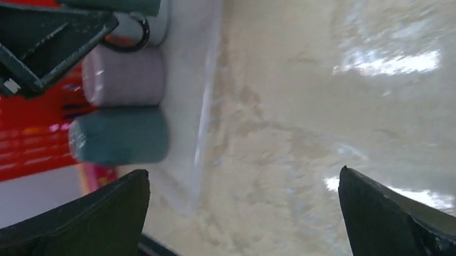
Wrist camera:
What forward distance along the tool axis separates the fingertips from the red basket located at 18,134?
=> 7.9 inches
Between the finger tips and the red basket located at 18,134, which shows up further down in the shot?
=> The finger tips
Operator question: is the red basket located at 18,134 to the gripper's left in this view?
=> Yes
